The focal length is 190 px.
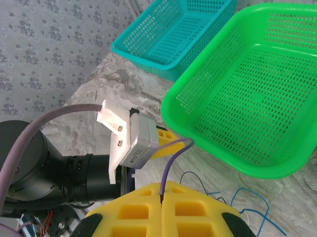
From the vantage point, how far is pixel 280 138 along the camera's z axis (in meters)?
0.373

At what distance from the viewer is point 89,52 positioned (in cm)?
77.8

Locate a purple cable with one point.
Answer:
[171,160]

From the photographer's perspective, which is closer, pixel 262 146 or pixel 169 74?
pixel 262 146

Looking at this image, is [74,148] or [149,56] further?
[149,56]

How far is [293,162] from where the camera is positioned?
262 millimetres

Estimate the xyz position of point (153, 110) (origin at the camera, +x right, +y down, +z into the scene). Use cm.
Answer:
(-1.5, -2.2, 52.9)

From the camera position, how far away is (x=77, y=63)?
755 millimetres

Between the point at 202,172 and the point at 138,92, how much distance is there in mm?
307

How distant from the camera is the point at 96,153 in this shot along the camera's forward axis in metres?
0.526

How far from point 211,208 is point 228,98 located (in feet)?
1.396

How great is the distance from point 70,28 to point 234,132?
0.662m

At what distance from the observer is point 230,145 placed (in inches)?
15.75

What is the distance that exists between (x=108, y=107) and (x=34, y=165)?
0.078m

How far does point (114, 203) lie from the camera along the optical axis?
2.81 inches

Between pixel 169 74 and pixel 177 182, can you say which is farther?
pixel 169 74

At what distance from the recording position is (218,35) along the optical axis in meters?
0.441

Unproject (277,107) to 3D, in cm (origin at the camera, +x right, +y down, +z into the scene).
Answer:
(24.8, -2.3, 40.3)
